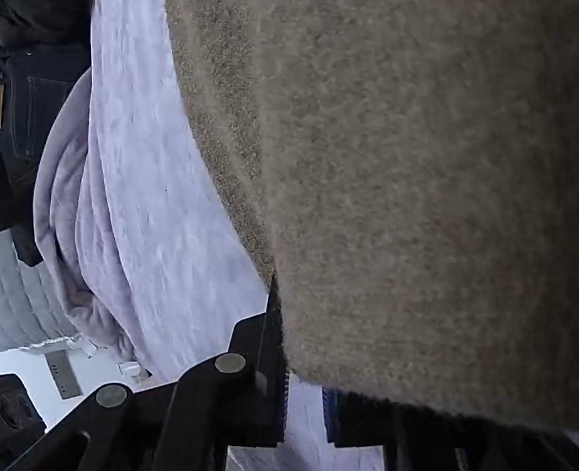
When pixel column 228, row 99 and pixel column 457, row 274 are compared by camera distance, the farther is pixel column 228, row 99.
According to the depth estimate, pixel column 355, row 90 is 0.055 meters from the camera.
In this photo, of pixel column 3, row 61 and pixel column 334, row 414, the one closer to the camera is pixel column 334, row 414.
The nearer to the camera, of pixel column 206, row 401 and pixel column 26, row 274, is pixel column 206, row 401.
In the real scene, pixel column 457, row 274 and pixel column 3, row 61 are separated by 0.786 meters, point to point.
